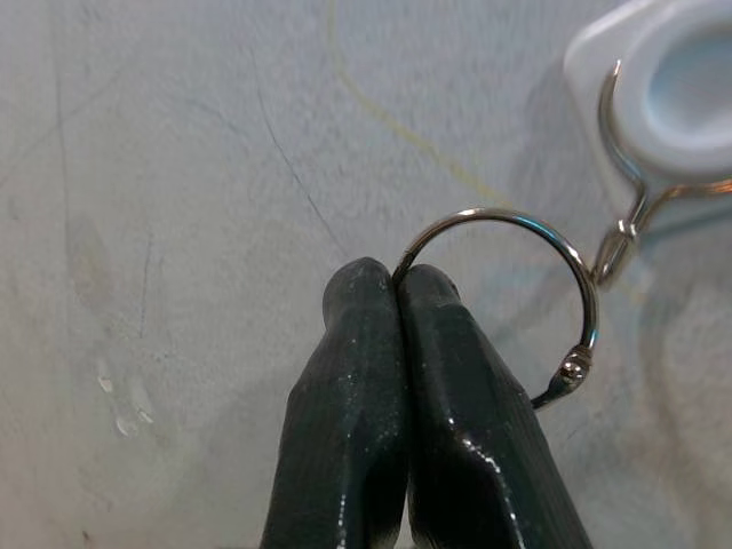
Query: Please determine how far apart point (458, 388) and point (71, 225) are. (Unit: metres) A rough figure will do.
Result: 0.28
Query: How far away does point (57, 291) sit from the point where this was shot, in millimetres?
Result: 292
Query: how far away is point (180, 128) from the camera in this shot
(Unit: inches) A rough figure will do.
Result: 7
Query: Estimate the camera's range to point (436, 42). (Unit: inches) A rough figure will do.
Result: 5
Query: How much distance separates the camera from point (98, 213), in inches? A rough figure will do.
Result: 10
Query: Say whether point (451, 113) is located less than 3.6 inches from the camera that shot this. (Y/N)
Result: N
